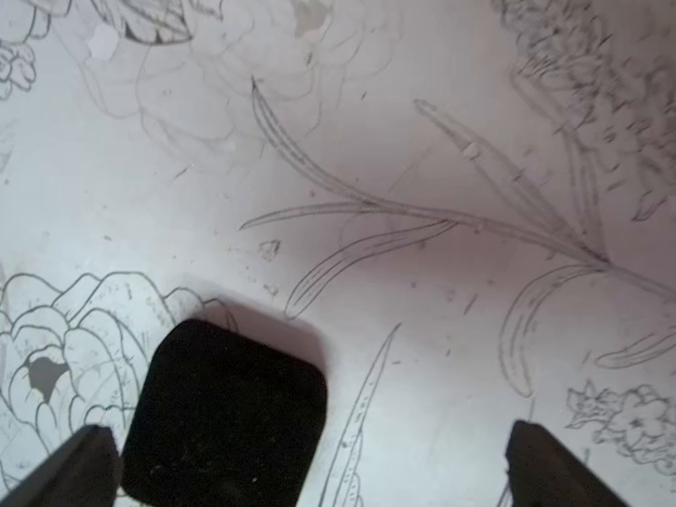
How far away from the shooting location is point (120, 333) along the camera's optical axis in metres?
0.166

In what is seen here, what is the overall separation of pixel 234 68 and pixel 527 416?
0.502 ft

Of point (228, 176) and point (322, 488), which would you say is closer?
point (228, 176)

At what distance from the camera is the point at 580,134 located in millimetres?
155

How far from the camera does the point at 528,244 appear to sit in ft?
0.530

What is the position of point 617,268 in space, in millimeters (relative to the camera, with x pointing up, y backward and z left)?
(-3, -164, -95)

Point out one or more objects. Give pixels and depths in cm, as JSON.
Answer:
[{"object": "loose black box", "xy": [228, 436], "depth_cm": 14.8}]

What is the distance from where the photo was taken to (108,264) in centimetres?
16.0

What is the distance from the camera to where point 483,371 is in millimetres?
170

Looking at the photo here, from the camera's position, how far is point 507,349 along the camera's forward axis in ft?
0.554

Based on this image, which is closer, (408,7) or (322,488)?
(408,7)

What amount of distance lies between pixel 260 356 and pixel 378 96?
8.8cm

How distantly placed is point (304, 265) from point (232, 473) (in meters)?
0.065

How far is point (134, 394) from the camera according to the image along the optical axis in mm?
170

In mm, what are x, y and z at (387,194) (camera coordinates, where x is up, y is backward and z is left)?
(20, -157, -17)

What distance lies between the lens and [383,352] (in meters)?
0.168

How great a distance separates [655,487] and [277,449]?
13.6 centimetres
